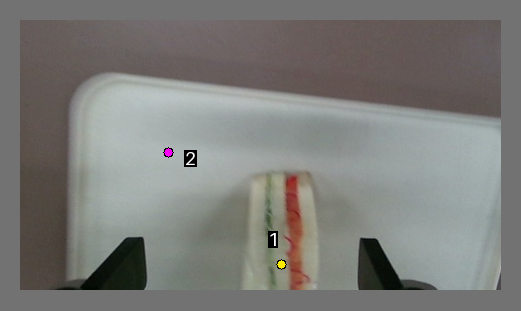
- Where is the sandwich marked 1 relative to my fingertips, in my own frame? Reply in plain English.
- To get to the sandwich marked 1: 0.013 meters right, 0.079 meters down and 0.118 meters forward.
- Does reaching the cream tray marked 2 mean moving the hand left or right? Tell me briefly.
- Looks like left.
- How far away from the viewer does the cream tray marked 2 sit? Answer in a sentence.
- Its depth is about 0.292 meters.
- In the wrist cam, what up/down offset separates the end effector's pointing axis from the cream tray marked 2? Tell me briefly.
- Approximately 0.011 meters up.
